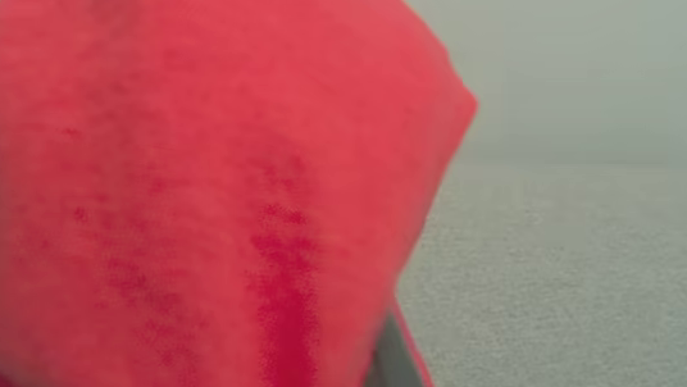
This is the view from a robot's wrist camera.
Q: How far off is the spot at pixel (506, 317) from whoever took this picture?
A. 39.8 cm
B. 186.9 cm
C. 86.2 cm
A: A. 39.8 cm
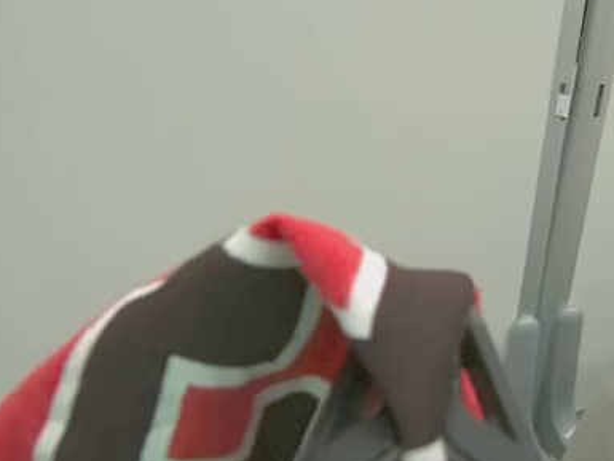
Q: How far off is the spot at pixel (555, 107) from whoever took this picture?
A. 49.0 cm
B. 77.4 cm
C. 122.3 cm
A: B. 77.4 cm
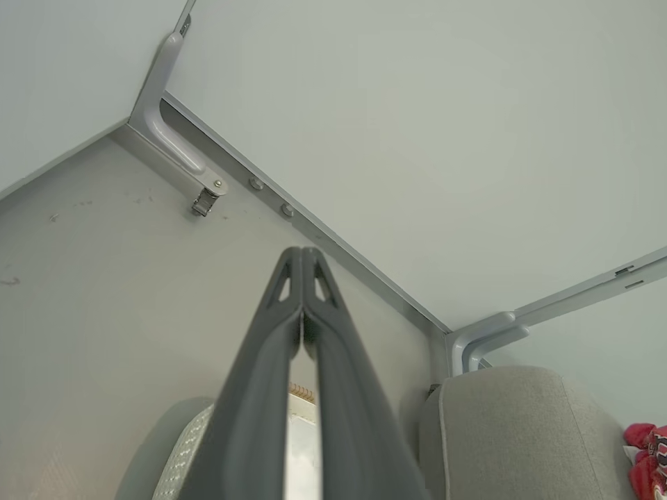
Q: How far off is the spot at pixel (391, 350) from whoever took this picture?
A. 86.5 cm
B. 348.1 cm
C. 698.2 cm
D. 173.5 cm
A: A. 86.5 cm
